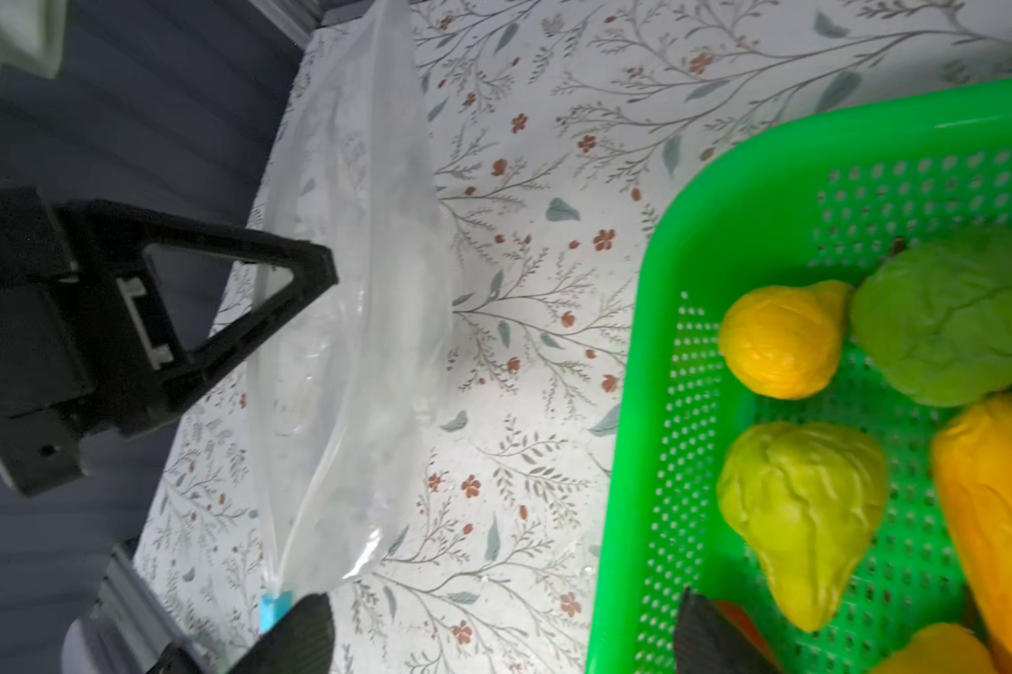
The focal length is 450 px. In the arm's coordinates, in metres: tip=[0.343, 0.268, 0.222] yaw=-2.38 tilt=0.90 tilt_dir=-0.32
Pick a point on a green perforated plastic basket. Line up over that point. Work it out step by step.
Green perforated plastic basket: pixel (657, 390)
Going straight down, the gripper lands at: (637, 564)
Error right in the picture ≈ 0.015 m
Error up in the picture ≈ 0.068 m
Picture right, in the arm's axes = (cos(yaw), sin(yaw)) = (cos(-2.38), sin(-2.38)) = (-0.724, -0.690)
Picture up, in the arm's axes = (-sin(yaw), cos(yaw)) = (0.690, -0.724)
Move = error right * picture right + error up * picture up = 0.015 * (-0.724, -0.690) + 0.068 * (0.690, -0.724) = (0.036, -0.060) m
New position = tip + move = (0.343, 0.268) + (0.036, -0.060) = (0.379, 0.208) m
Length of the move = sqrt(0.036^2 + (-0.060)^2) = 0.070 m
Lined up before the move (within 0.02 m)? 0.070 >= 0.02, so no
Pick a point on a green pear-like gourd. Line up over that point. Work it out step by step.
Green pear-like gourd: pixel (803, 515)
Going straight down, the gripper lands at: (637, 564)
Error right in the picture ≈ 0.064 m
Error up in the picture ≈ 0.018 m
Picture right, in the arm's axes = (cos(yaw), sin(yaw)) = (cos(-2.38), sin(-2.38)) = (-0.724, -0.690)
Picture up, in the arm's axes = (-sin(yaw), cos(yaw)) = (0.690, -0.724)
Move = error right * picture right + error up * picture up = 0.064 * (-0.724, -0.690) + 0.018 * (0.690, -0.724) = (-0.034, -0.057) m
New position = tip + move = (0.343, 0.268) + (-0.034, -0.057) = (0.309, 0.211) m
Length of the move = sqrt((-0.034)^2 + (-0.057)^2) = 0.066 m
Lined up before the move (within 0.02 m)? 0.066 >= 0.02, so no
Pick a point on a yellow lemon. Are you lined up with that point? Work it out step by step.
Yellow lemon: pixel (783, 341)
Going straight down, the gripper lands at: (637, 564)
Error right in the picture ≈ 0.069 m
Error up in the picture ≈ 0.091 m
Picture right, in the arm's axes = (cos(yaw), sin(yaw)) = (cos(-2.38), sin(-2.38)) = (-0.724, -0.690)
Picture up, in the arm's axes = (-sin(yaw), cos(yaw)) = (0.690, -0.724)
Move = error right * picture right + error up * picture up = 0.069 * (-0.724, -0.690) + 0.091 * (0.690, -0.724) = (0.013, -0.113) m
New position = tip + move = (0.343, 0.268) + (0.013, -0.113) = (0.356, 0.155) m
Length of the move = sqrt(0.013^2 + (-0.113)^2) = 0.114 m
Lined up (within 0.02 m)? 0.114 >= 0.02, so no
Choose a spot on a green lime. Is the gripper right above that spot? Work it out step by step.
Green lime: pixel (970, 313)
Going straight down, the gripper lands at: (637, 564)
Error right in the picture ≈ 0.127 m
Error up in the picture ≈ 0.086 m
Picture right, in the arm's axes = (cos(yaw), sin(yaw)) = (cos(-2.38), sin(-2.38)) = (-0.724, -0.690)
Picture up, in the arm's axes = (-sin(yaw), cos(yaw)) = (0.690, -0.724)
Move = error right * picture right + error up * picture up = 0.127 * (-0.724, -0.690) + 0.086 * (0.690, -0.724) = (-0.033, -0.150) m
New position = tip + move = (0.343, 0.268) + (-0.033, -0.150) = (0.310, 0.118) m
Length of the move = sqrt((-0.033)^2 + (-0.150)^2) = 0.154 m
Lined up (within 0.02 m)? 0.154 >= 0.02, so no
